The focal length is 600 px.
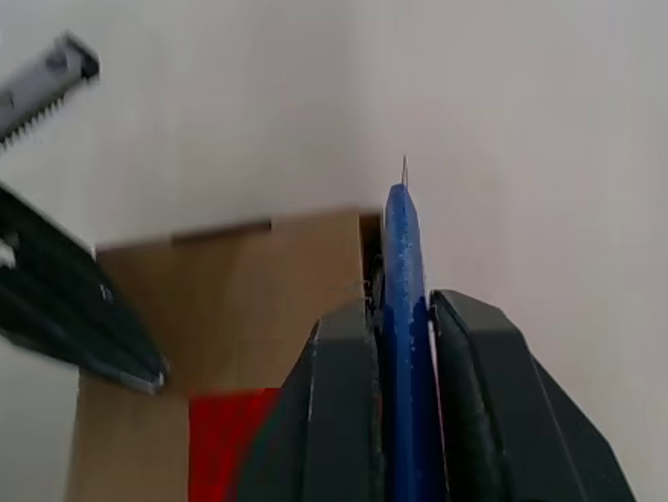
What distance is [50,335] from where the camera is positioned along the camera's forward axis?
0.496 feet

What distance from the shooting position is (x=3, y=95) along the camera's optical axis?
0.166 m

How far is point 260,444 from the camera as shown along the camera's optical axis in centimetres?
6.5

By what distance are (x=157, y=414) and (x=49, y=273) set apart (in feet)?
0.151

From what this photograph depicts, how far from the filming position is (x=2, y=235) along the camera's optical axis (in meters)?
0.163

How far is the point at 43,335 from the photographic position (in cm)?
15.1

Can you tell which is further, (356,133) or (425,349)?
(356,133)

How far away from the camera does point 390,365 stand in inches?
3.22

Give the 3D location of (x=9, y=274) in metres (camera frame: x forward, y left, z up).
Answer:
(0.156, 0.082, -0.006)

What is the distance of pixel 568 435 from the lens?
0.062 metres

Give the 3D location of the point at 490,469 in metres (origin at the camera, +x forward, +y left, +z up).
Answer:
(0.061, -0.016, -0.023)

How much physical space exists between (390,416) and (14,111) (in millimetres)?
141

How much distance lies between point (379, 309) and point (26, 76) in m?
0.132

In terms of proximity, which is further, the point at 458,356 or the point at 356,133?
the point at 356,133

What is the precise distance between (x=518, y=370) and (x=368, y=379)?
17mm

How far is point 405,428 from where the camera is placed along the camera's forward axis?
7.3 centimetres

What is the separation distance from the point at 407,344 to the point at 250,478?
1.23 inches

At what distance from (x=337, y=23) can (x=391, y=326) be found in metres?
0.256

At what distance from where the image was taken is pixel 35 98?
168mm

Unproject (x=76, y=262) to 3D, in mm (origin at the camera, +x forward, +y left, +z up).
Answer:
(160, 67, -3)
